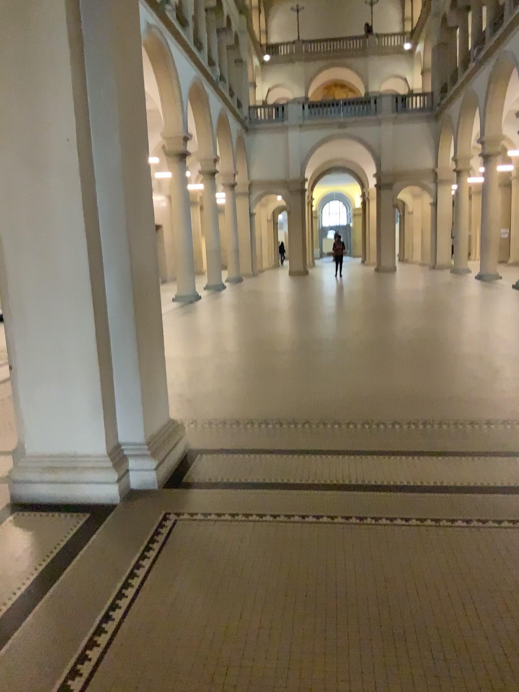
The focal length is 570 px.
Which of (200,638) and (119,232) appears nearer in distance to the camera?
(200,638)

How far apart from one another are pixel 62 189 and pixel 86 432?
1474mm

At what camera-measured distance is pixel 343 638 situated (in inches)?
86.7

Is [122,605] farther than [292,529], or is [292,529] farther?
[292,529]

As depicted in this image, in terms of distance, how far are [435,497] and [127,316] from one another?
7.28ft

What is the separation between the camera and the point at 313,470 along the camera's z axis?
3.85m

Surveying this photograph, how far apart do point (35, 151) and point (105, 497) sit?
2081 millimetres

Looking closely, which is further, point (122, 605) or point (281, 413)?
point (281, 413)

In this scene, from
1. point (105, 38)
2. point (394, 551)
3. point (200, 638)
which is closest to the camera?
point (200, 638)

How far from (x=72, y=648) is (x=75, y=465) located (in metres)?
1.47

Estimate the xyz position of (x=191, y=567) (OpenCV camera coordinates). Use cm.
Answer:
(-32, 110, 275)

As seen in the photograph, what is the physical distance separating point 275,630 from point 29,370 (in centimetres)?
216

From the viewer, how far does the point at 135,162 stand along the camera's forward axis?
3730 millimetres

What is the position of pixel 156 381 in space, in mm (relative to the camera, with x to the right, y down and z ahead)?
(-682, 287, 3857)

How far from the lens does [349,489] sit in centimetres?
355

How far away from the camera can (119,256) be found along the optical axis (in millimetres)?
3678

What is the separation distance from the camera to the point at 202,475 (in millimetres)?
3848

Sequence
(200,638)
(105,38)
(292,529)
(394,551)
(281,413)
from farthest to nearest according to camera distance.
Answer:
(281,413), (105,38), (292,529), (394,551), (200,638)

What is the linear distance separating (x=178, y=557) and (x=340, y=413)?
2.26 metres

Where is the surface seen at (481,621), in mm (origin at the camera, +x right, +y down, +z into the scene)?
(888, 1130, 2289)

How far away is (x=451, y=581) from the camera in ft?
8.44

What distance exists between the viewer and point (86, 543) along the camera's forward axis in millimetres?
3012

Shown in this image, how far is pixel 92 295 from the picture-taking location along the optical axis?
348cm
